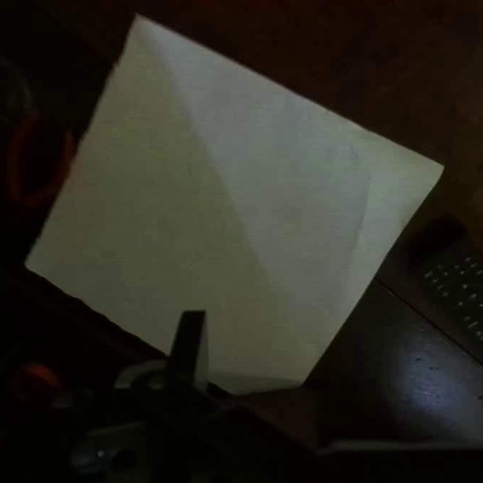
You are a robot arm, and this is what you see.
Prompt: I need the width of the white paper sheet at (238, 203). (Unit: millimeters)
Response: 268

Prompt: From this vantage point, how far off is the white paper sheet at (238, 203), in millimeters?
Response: 435

